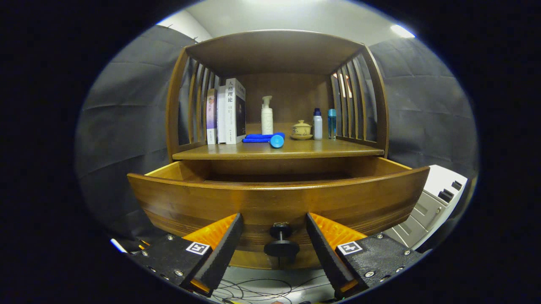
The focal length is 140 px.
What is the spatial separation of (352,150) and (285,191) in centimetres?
22.7

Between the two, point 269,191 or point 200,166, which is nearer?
point 269,191

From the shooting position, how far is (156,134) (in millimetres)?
674

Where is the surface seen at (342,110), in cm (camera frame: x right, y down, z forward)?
(28.1, -22.2, 49.4)

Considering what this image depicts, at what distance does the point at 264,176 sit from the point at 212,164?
0.648ft

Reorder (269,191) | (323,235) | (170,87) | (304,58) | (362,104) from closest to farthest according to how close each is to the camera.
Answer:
1. (323,235)
2. (269,191)
3. (170,87)
4. (362,104)
5. (304,58)

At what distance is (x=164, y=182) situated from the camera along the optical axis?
13.9cm

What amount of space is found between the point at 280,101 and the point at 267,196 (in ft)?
1.861

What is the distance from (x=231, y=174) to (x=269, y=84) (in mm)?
490

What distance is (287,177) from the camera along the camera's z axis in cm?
44.9

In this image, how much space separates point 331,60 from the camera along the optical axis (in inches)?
14.63

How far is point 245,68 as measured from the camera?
48.3cm

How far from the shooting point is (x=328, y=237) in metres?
0.089

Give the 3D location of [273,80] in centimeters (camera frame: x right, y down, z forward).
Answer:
(-0.3, -42.1, 56.3)

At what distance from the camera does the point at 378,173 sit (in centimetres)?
26.6

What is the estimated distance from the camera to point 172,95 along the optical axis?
24.2 cm

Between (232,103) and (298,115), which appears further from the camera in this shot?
(298,115)
